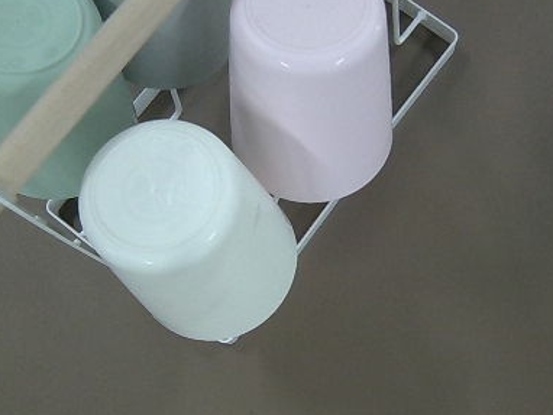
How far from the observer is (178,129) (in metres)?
0.24

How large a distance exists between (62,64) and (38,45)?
0.01 metres

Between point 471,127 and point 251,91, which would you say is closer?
point 251,91

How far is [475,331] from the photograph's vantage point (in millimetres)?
364

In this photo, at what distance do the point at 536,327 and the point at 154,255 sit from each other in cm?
23.7

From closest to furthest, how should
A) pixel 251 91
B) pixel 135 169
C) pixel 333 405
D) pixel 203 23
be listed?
pixel 135 169, pixel 251 91, pixel 203 23, pixel 333 405

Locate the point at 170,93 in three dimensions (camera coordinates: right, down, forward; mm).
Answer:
(-61, -65, 403)

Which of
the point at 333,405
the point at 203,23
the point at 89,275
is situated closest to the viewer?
the point at 203,23

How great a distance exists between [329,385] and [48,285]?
167mm

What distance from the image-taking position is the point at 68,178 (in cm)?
30.0

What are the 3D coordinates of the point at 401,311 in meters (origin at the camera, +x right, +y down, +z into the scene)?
(0.070, 0.058, 0.370)

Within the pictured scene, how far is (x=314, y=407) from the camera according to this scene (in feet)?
1.18

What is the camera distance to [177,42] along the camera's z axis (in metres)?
0.30

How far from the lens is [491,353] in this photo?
0.36 m

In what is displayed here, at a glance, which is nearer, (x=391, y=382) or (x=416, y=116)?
(x=391, y=382)

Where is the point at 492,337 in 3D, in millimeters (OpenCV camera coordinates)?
(120, 72, 363)

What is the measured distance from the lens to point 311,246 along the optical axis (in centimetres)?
38.4

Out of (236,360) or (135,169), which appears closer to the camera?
(135,169)

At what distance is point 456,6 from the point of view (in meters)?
0.42

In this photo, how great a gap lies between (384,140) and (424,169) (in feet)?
0.35

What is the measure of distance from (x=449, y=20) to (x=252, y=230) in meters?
0.24

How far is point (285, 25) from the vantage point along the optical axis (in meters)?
0.24

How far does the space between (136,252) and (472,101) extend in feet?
0.82
